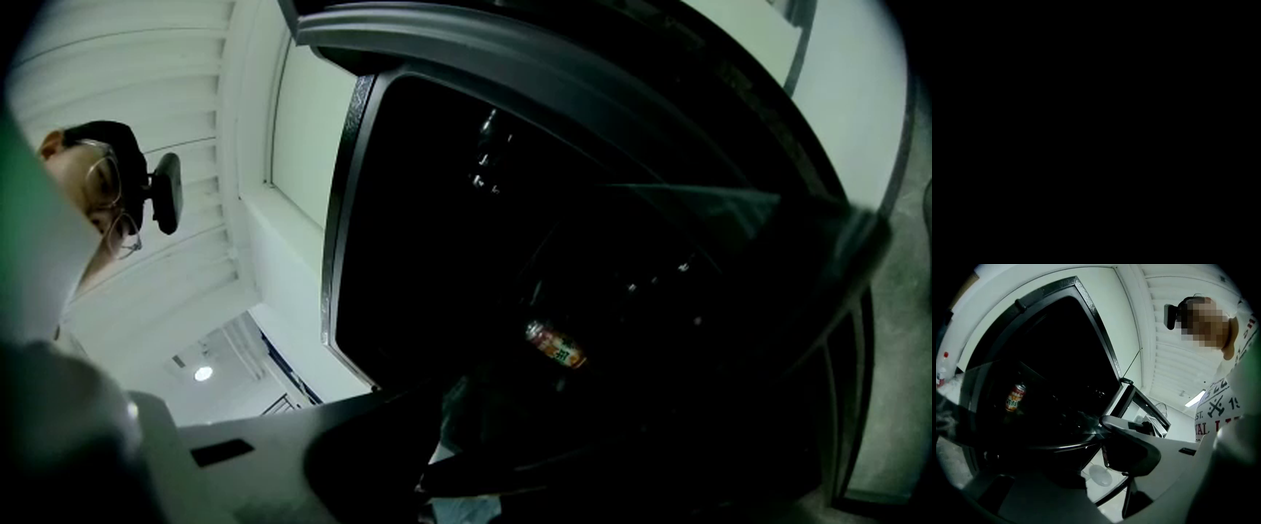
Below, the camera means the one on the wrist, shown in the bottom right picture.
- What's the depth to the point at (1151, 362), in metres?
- Around 1.82 m
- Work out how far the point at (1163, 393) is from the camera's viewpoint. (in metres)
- Around 2.72 m
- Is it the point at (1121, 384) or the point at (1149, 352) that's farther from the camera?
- The point at (1149, 352)
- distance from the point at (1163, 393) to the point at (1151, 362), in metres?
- Around 1.77 m
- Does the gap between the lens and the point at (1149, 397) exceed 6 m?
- No
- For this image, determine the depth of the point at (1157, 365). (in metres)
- Around 1.96 m
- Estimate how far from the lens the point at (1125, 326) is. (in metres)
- Around 0.92 m
